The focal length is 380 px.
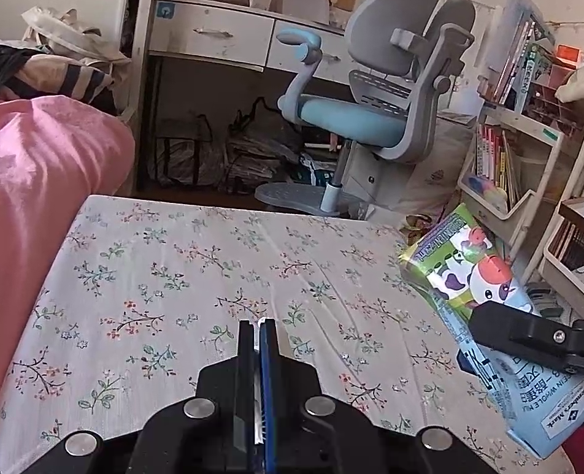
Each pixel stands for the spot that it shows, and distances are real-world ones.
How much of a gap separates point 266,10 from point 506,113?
91.8 cm

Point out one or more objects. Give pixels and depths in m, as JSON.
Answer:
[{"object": "bench", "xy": [191, 280], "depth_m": 0.397}]

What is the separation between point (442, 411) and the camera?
312mm

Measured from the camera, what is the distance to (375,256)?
0.546 m

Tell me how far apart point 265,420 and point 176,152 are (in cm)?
155.4

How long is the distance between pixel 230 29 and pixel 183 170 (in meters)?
0.646

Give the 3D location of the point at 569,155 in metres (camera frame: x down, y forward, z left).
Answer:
(-0.209, 0.781, -0.738)

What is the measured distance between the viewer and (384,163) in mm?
1317

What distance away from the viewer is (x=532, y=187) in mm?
991

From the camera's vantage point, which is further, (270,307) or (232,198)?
(232,198)

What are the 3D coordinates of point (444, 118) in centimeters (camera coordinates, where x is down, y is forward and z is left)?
(-39.3, 116.1, -52.1)

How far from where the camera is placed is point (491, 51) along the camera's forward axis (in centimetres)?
90.6

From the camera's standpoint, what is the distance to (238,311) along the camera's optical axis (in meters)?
0.377

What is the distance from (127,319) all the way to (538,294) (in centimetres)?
103.1

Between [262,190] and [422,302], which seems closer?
[422,302]

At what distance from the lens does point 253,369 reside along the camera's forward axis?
9.7 centimetres

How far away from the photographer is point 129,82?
1.058 m

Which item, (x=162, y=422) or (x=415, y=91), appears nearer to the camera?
(x=162, y=422)
